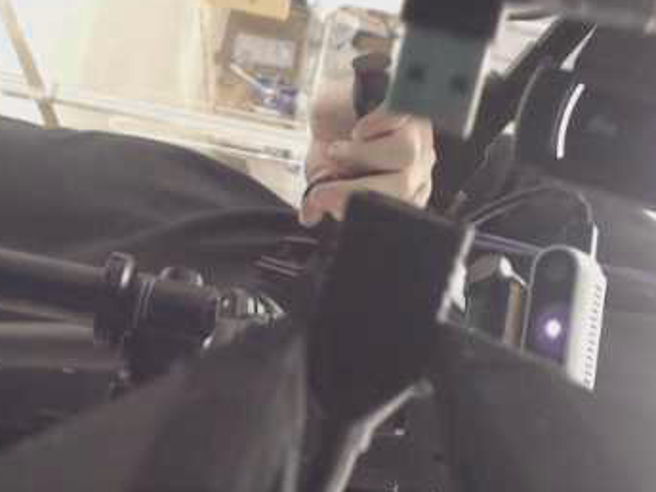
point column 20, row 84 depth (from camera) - 300.1 centimetres.
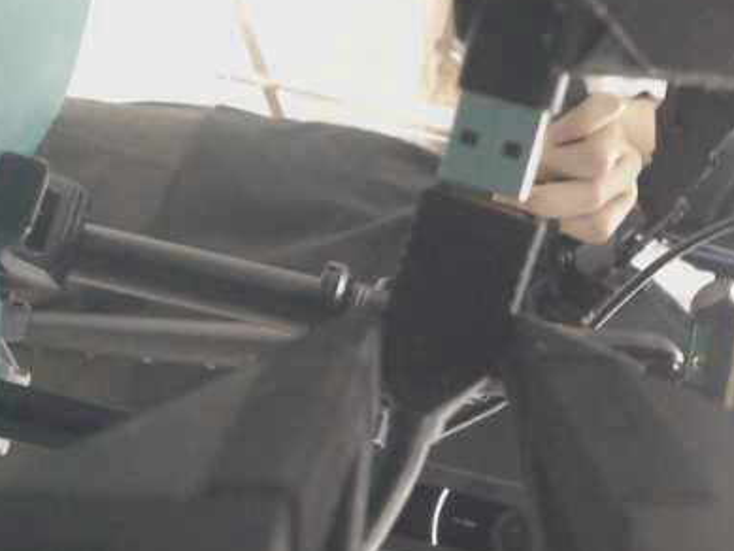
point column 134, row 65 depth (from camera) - 232.0 centimetres.
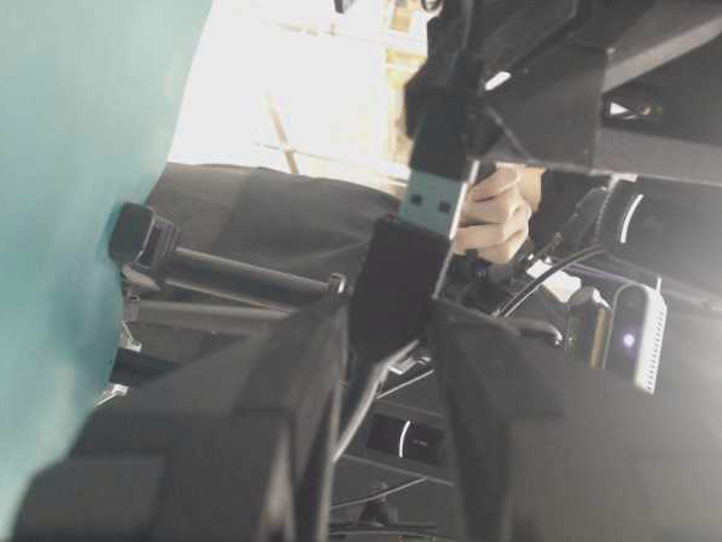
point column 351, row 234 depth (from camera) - 87.4 centimetres.
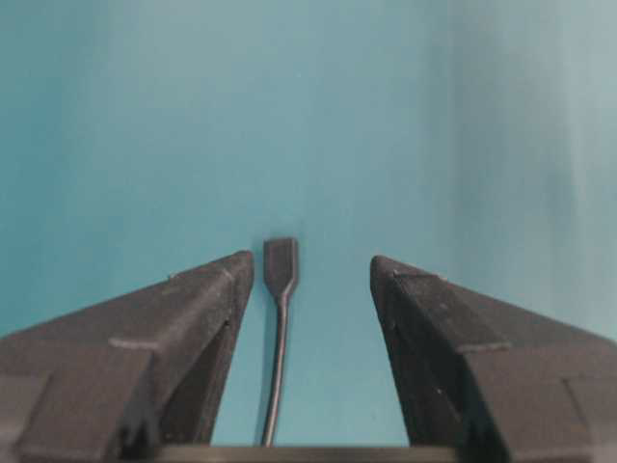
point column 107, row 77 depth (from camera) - 36.7 centimetres.
